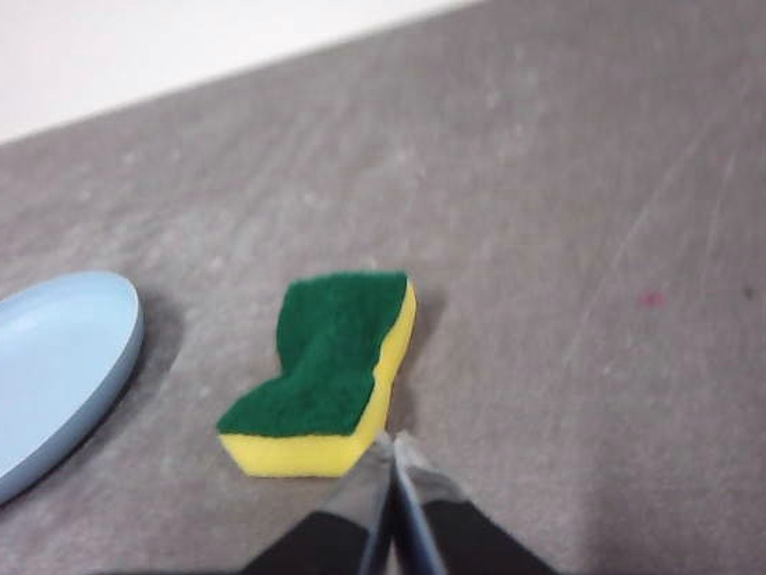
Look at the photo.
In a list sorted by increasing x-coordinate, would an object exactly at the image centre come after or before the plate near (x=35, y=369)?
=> After.
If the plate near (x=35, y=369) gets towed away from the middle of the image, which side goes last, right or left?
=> Right.
